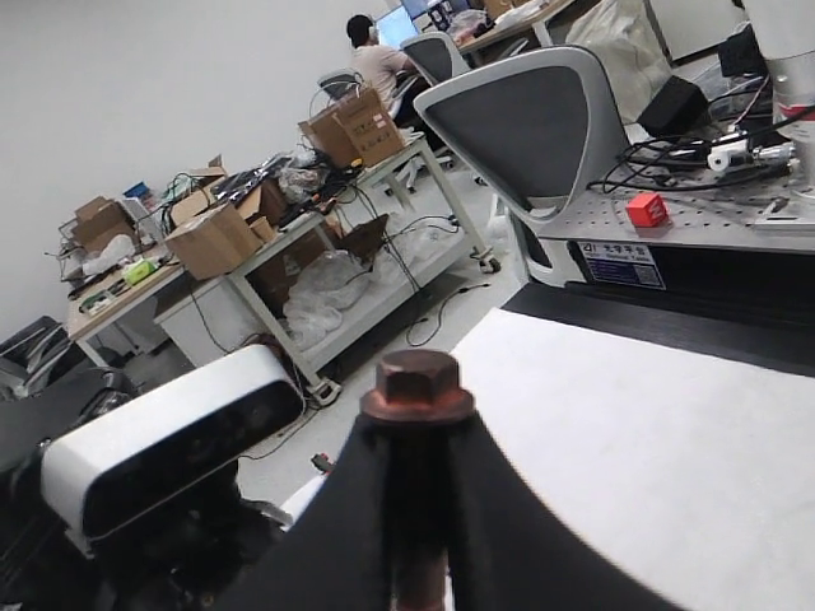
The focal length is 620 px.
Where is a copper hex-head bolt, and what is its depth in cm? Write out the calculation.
Pixel: (417, 388)
Edges: (417, 421), (419, 350)
Span in pixels = sqrt((419 - 417)**2 + (421 - 350)**2) = 71 px
Real span ~ 1.3 cm
Depth = focal length * real span / span in pixels = 620 * 1.3 / 71 = 11.4 cm
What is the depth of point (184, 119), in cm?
401.8
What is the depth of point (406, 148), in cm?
253.2
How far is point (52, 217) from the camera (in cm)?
383.6
